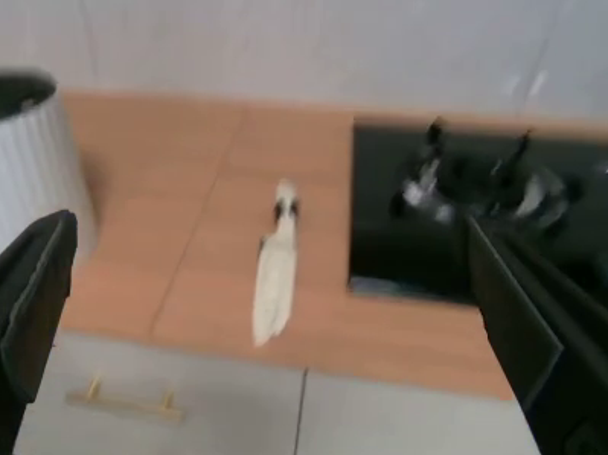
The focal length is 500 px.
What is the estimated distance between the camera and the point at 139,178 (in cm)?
67.8

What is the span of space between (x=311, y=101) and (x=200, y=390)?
540mm

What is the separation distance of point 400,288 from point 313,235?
121 millimetres

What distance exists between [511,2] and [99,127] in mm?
704

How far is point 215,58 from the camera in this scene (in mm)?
939

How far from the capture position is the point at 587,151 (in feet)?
2.63

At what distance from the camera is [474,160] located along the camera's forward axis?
0.73 m

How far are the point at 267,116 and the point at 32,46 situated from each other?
1.702 ft

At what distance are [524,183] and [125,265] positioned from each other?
53.2 centimetres

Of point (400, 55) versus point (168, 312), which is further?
point (400, 55)

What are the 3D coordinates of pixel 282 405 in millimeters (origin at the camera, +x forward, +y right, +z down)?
(606, -28, 217)

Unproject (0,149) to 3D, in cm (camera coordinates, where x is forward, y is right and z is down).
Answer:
(41.9, -27.6, -7.2)

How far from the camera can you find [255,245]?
0.59 meters

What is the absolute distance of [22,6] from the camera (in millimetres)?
883

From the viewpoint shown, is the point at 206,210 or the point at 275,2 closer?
the point at 206,210

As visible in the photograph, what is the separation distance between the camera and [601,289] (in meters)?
0.58

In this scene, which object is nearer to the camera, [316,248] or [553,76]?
[316,248]

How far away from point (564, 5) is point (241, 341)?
2.540 ft

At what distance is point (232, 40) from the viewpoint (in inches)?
36.11

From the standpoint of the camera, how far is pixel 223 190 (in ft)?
2.19

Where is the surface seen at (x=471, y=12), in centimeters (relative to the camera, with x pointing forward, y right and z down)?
(88.4, 27.4, -35.9)
